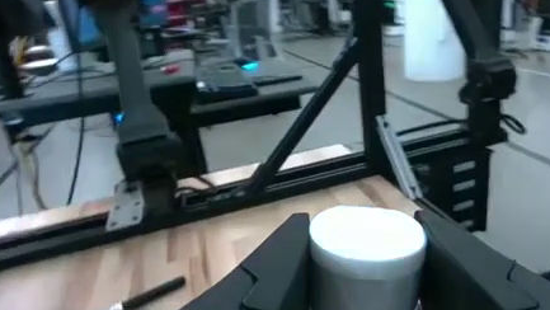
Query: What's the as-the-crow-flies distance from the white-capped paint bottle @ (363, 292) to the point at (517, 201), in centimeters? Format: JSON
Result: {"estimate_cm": 245.2}
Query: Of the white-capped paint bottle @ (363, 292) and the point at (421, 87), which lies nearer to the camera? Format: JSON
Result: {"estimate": "white-capped paint bottle @ (363, 292)"}
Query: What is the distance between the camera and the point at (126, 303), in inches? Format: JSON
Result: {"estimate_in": 19.4}
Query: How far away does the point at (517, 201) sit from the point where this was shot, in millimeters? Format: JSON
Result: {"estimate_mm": 2128}
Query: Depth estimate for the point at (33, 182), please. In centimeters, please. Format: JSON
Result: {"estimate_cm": 119.1}
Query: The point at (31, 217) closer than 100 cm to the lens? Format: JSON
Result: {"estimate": true}
